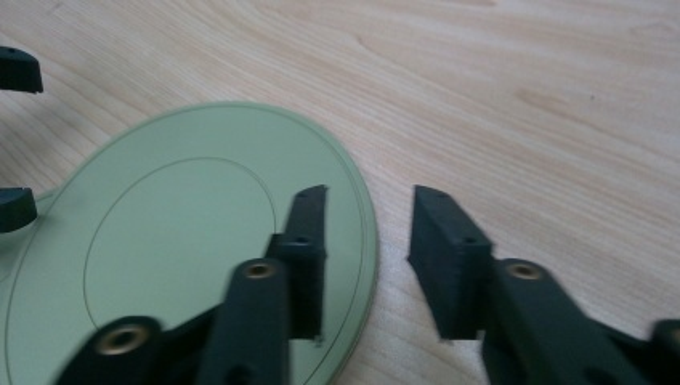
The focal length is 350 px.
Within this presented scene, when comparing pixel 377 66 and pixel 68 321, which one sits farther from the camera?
pixel 377 66

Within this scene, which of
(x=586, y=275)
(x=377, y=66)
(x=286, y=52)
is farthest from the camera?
(x=286, y=52)

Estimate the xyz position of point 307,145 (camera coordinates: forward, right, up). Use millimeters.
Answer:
(163, -15, 22)

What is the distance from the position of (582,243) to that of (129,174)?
0.653ft

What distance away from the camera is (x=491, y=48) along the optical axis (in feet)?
0.570

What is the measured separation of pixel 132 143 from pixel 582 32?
232 mm

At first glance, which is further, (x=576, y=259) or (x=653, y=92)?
(x=653, y=92)

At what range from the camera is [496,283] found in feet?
0.219

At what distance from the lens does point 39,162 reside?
20.4 cm

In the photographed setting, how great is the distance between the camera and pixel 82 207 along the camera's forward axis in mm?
167

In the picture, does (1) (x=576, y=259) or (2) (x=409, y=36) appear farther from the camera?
(2) (x=409, y=36)

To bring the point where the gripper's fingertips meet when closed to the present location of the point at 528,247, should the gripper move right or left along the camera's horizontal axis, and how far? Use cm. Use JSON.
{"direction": "right", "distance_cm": 6.1}

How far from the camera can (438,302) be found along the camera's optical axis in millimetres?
81

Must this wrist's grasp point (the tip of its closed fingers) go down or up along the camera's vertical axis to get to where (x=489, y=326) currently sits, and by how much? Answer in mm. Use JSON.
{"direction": "down", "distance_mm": 21}

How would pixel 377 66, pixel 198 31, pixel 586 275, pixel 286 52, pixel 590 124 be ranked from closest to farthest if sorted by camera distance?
pixel 586 275, pixel 590 124, pixel 377 66, pixel 286 52, pixel 198 31

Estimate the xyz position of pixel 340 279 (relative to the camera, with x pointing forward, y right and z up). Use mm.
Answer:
(135, 1, -34)

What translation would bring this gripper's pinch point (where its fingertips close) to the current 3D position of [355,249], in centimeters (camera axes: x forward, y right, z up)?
(2.8, -0.2, -1.6)

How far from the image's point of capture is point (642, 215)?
0.409 feet

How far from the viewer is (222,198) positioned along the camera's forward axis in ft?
0.493

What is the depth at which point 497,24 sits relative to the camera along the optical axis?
18.0 cm

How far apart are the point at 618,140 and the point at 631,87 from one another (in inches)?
1.15

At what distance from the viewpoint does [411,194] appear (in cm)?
14.7

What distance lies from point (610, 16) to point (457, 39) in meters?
0.071

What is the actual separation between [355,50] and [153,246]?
0.464 feet

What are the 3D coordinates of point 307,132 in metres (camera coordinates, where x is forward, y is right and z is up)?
(0.167, -0.015, 0.029)

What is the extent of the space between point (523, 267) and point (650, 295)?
3.22 inches

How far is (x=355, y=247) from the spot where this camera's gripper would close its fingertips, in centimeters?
3.2
